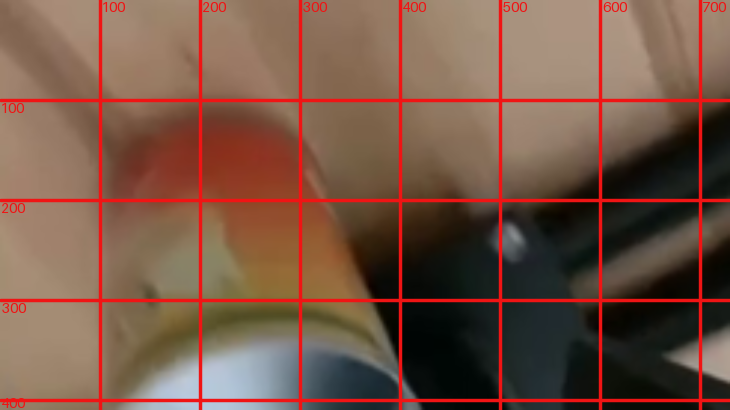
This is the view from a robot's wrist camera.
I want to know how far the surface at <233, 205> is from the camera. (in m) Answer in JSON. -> {"answer_m": 0.186}
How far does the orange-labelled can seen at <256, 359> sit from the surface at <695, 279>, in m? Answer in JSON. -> {"answer_m": 0.183}
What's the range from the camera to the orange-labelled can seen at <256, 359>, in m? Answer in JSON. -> {"answer_m": 0.151}
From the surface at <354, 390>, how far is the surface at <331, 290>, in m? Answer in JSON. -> {"answer_m": 0.020}
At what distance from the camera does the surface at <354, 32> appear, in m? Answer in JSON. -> {"answer_m": 0.224}
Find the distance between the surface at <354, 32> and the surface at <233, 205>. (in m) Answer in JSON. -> {"answer_m": 0.064}
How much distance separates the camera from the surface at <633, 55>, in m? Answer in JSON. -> {"answer_m": 0.251}
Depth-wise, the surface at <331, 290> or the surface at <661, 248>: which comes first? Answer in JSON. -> {"answer": "surface at <331, 290>"}
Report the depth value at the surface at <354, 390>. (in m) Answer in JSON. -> {"answer_m": 0.165}
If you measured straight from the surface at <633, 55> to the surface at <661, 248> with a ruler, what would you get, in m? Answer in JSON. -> {"answer_m": 0.066}
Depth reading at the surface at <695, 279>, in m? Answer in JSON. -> {"answer_m": 0.288}
